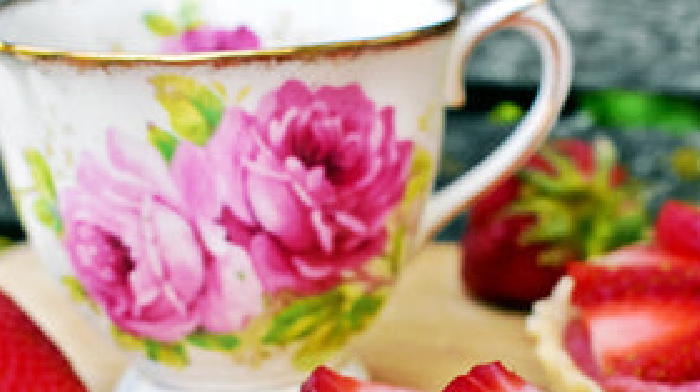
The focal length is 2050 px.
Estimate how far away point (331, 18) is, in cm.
35.4
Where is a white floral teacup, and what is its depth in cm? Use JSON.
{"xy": [241, 158], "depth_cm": 30.9}
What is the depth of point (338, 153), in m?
0.315
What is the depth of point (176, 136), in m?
0.307
